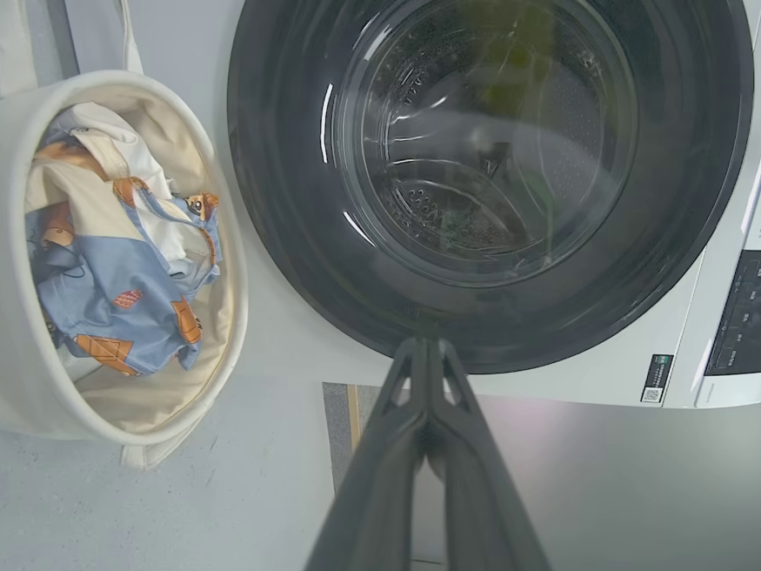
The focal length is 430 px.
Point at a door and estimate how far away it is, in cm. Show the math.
Location: (667, 218)
Edges: (240, 187), (733, 187)
Size in pixels = 733 - 240 = 493 px
Actual size: about 48.3 cm
Distance from the camera = focal length * actual size / size in pixels = 430 * 48.3 / 493 = 42.1 cm
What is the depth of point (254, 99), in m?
0.41
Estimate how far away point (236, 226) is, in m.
0.49
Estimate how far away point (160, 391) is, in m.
0.41
